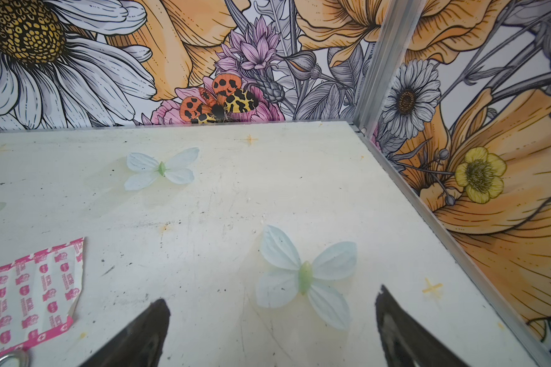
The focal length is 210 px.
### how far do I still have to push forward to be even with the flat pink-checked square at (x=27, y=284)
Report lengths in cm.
Around 7 cm

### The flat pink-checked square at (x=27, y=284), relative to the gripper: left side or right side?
Left

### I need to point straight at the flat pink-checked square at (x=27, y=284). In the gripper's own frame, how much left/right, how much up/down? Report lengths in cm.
Left: 22 cm, down: 7 cm

